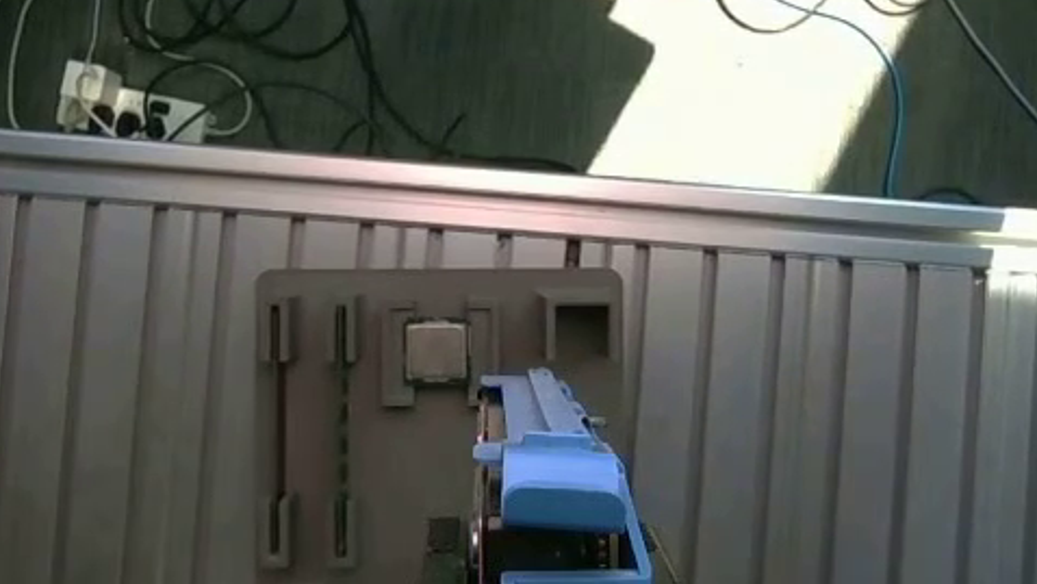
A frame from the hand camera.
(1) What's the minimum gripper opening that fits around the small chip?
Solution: 3.5 centimeters
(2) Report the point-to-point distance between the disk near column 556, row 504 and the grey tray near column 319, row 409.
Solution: 37.7 centimeters
